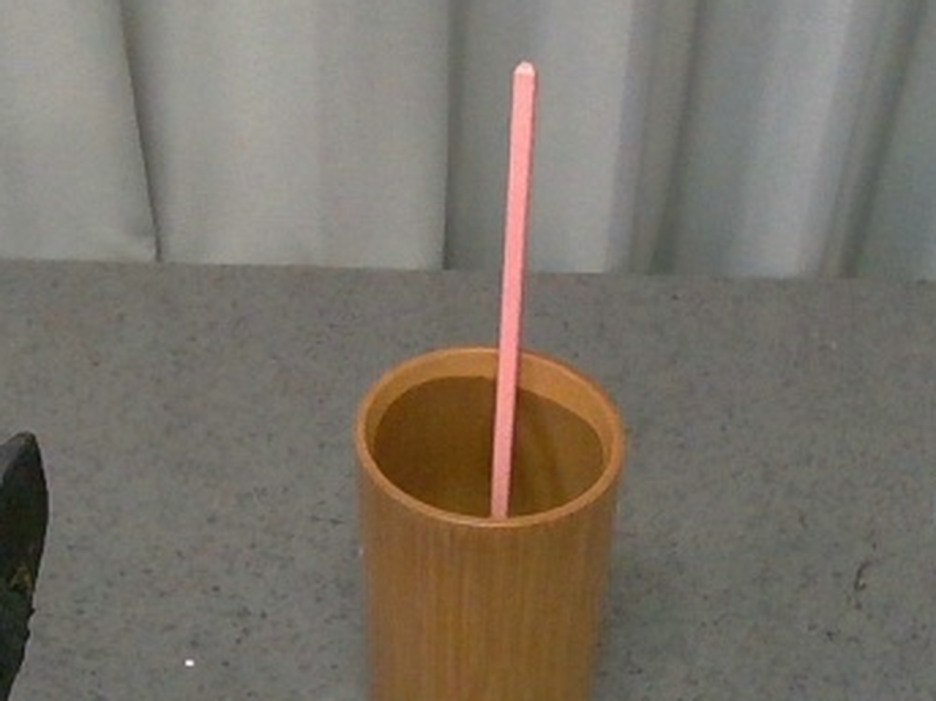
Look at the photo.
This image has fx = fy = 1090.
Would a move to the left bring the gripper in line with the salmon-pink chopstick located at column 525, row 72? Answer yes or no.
no

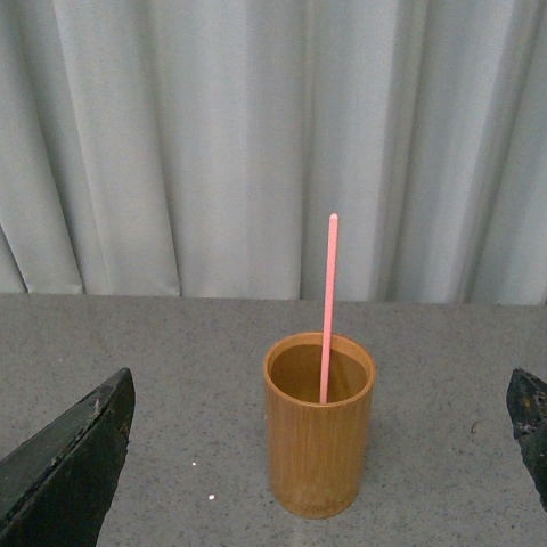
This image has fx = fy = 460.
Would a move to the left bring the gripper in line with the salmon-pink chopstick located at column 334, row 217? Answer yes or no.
no

